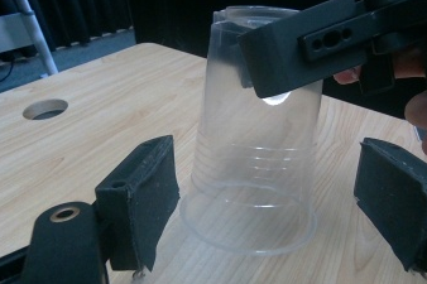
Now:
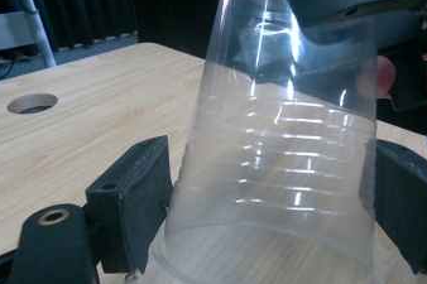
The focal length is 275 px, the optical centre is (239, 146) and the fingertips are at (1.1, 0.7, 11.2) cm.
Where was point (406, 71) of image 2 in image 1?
[372, 68]
